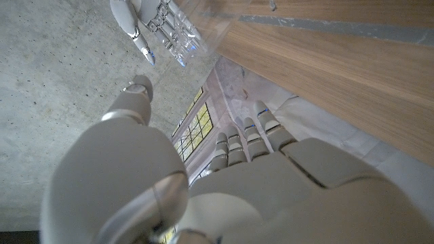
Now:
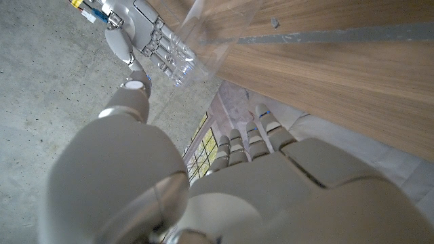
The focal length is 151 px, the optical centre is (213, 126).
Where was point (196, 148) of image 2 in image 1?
[190, 122]
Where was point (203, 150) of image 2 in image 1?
[197, 123]
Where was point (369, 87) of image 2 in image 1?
[345, 75]
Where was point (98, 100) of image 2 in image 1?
[92, 66]
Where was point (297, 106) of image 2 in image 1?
[287, 88]
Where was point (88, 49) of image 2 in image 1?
[79, 8]
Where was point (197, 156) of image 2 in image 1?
[191, 129]
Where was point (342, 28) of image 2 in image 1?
[328, 20]
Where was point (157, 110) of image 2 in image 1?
[153, 81]
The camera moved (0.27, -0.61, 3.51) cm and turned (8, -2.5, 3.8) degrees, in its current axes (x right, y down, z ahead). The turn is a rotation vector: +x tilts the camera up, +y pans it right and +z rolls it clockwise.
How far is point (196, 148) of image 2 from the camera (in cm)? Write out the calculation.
Match in image 1: (190, 122)
Lens distortion: small
Corrected for the turn = (190, 122) rotated by (-8, 2.5, -3.8) degrees = (197, 144)
Disparity in y = 144 - 148 = -4 px, too small to triangulate
Depth ≈ 77.1 cm
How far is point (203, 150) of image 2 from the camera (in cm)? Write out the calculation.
Match in image 1: (197, 123)
Lens distortion: small
Corrected for the turn = (197, 123) rotated by (-8, 2.5, -3.8) degrees = (204, 145)
Disparity in y = 145 - 150 = -5 px, too small to triangulate
Depth ≈ 71.5 cm
